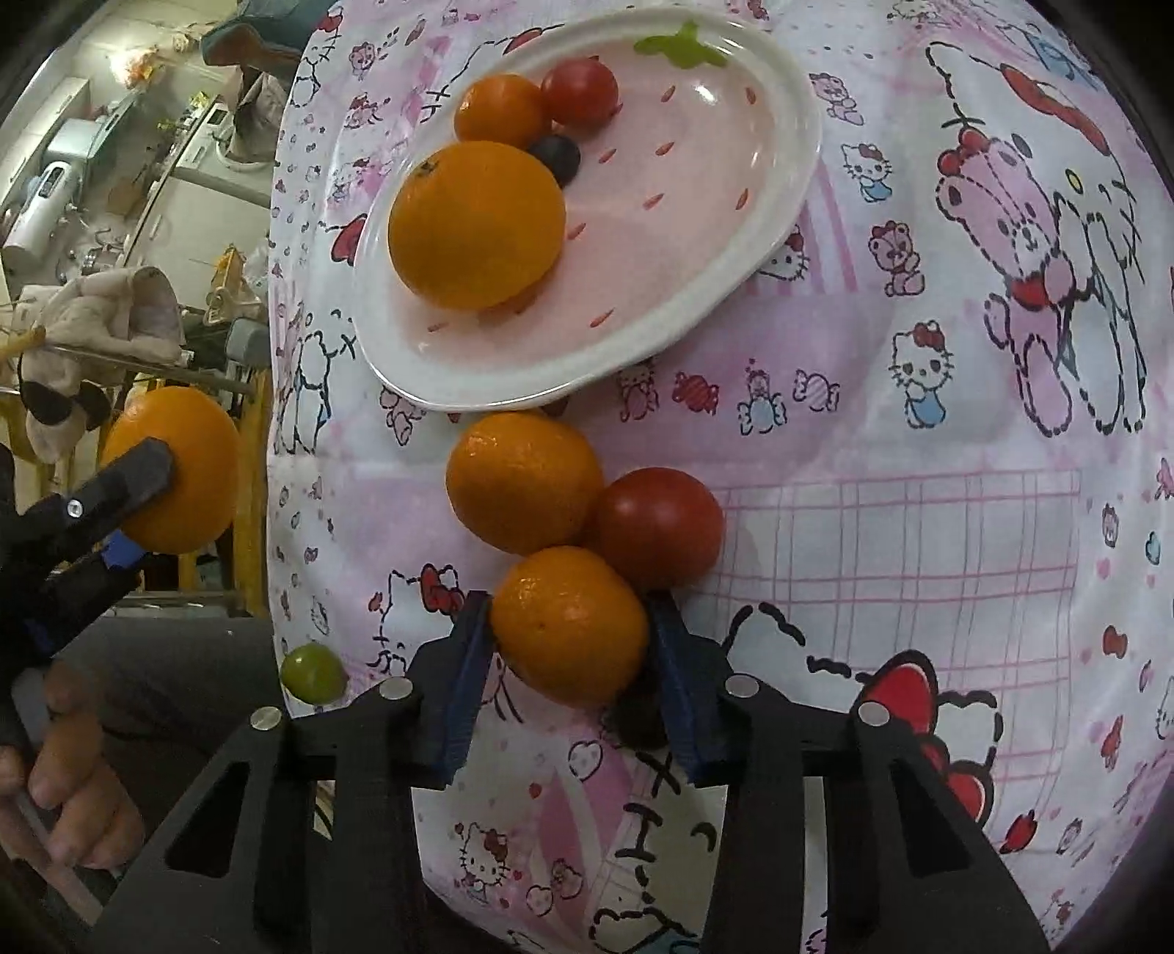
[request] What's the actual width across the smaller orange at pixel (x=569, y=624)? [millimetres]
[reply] 40 mm.
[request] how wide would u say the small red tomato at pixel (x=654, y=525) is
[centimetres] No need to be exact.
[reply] 3 cm.
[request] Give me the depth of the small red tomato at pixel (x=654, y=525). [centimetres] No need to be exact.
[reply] 10 cm.
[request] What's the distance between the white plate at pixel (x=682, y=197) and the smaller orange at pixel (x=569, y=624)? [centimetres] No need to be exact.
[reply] 13 cm.
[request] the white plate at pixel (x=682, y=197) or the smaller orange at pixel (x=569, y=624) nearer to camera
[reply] The smaller orange.
